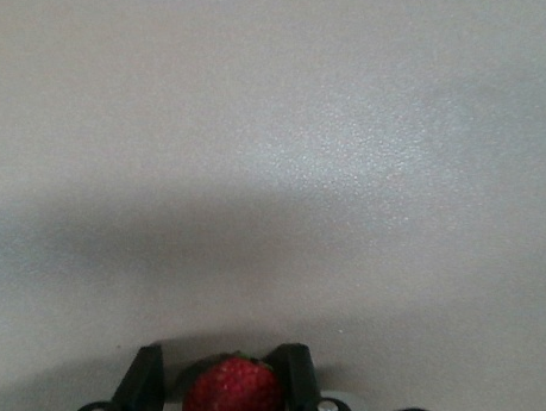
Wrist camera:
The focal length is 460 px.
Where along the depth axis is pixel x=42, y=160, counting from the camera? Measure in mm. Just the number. 148
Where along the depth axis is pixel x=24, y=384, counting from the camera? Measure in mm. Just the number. 149
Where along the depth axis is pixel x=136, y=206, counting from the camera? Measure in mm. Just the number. 150
